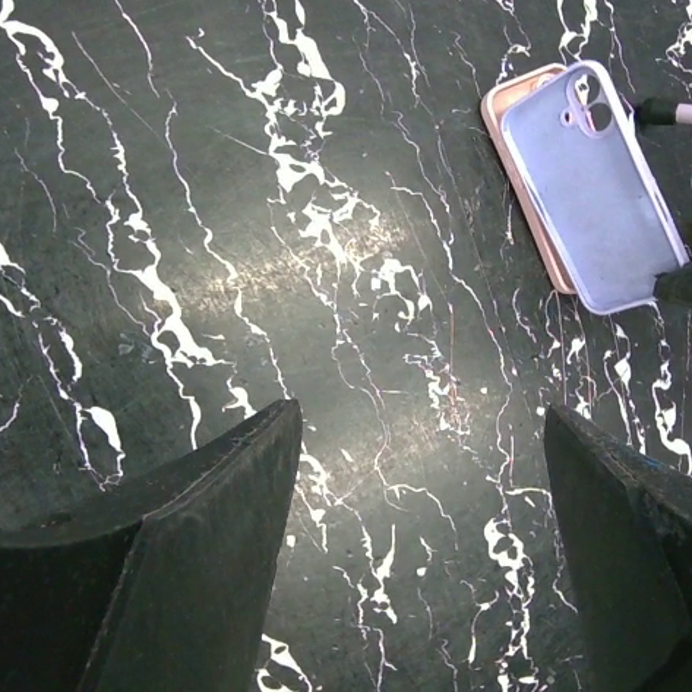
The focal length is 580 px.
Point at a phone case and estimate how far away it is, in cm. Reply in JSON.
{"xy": [571, 142], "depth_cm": 34.7}
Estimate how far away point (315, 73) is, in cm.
33.9
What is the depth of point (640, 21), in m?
0.435
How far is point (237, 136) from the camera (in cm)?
32.3
